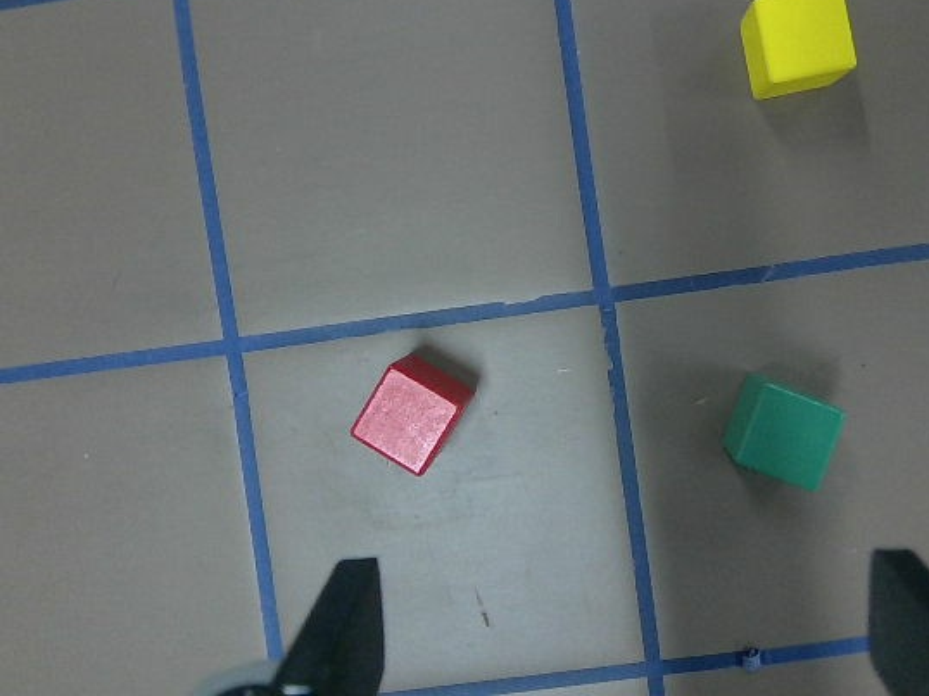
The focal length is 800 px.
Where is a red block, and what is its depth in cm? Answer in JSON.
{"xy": [408, 418], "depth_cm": 46.0}
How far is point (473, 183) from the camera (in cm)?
50.4
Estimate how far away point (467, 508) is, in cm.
50.9
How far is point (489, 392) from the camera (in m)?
0.507
